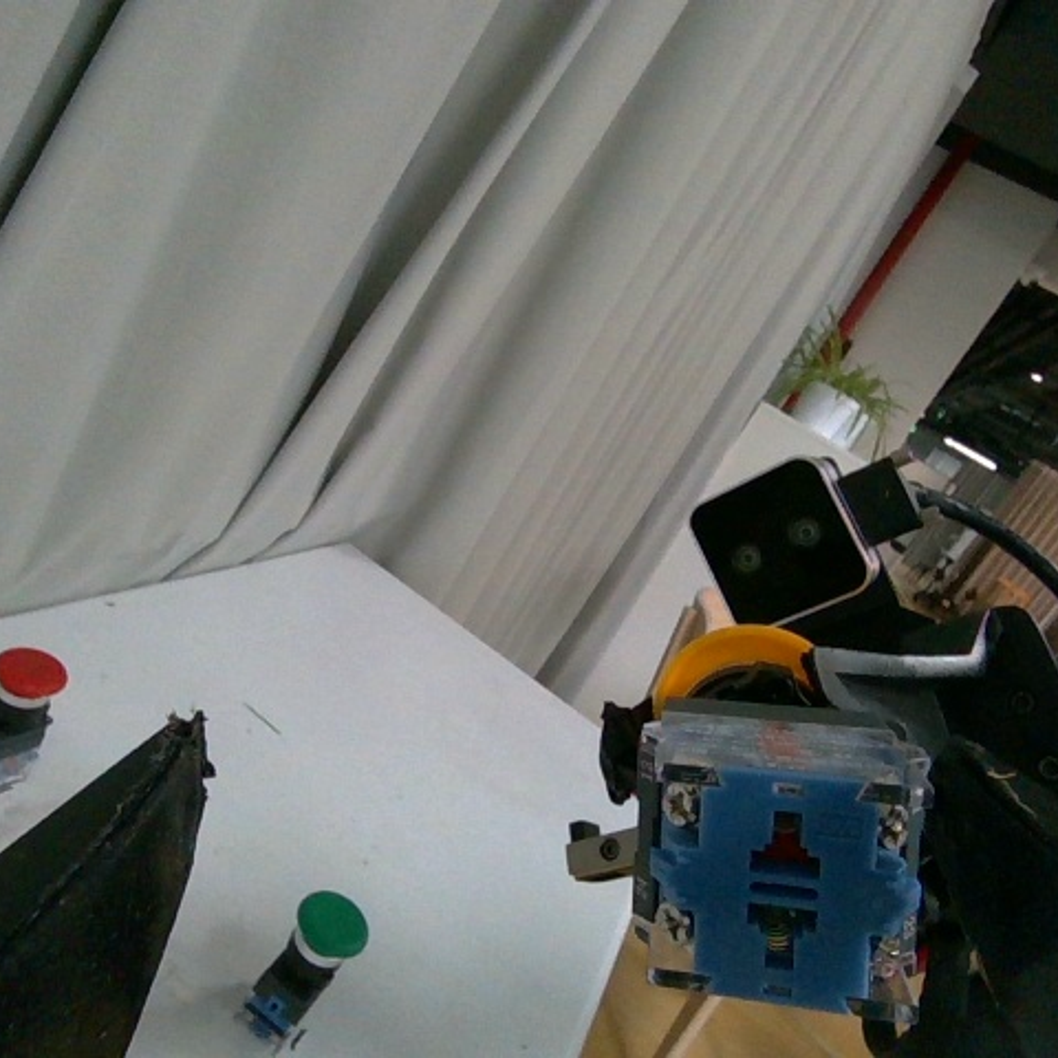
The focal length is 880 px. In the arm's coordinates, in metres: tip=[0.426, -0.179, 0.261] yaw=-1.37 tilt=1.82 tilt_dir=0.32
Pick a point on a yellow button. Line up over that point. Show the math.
Yellow button: pixel (785, 860)
Spot straight below the gripper: below the picture
Offset right in the picture ≈ 0.031 m
Offset up in the picture ≈ -0.004 m
Picture right, in the arm's axes = (cos(yaw), sin(yaw)) = (cos(-1.37), sin(-1.37)) = (0.199, -0.980)
Picture up, in the arm's axes = (-sin(yaw), cos(yaw)) = (0.980, 0.199)
Move = offset right · picture right + offset up · picture up = 0.031 · (0.199, -0.980) + (-0.004) · (0.980, 0.199) = (0.002, -0.031) m
New position = tip + move = (0.426, -0.179) + (0.002, -0.031) = (0.428, -0.210) m
Distance to move = √(0.002² + (-0.031)²) = 0.031 m
Lined up before moving (within 0.02 m)? 0.031 ≥ 0.02, so no
